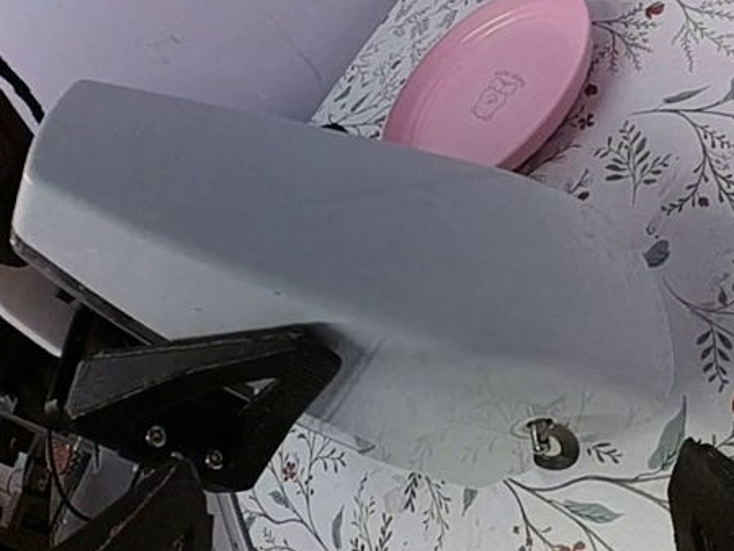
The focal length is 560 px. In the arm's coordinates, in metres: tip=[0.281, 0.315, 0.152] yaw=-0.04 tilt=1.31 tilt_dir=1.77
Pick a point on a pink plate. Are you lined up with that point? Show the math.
Pink plate: pixel (484, 100)
Spot straight below the gripper: (696, 537)
Gap right in the picture ≈ -0.064 m
Gap up in the picture ≈ 0.325 m
Picture right, in the arm's axes = (cos(yaw), sin(yaw)) = (cos(-0.04), sin(-0.04)) = (0.999, -0.040)
Picture up, in the arm's axes = (-sin(yaw), cos(yaw)) = (0.040, 0.999)
Move = gap right × picture right + gap up × picture up = -0.064 × (0.999, -0.040) + 0.325 × (0.040, 0.999) = (-0.051, 0.327) m
Goal = tip + move = (0.281, 0.315) + (-0.051, 0.327) = (0.230, 0.642) m
Distance to move = √((-0.051)² + 0.327²) = 0.331 m
Lined up (within 0.02 m)? 0.331 ≥ 0.02, so no
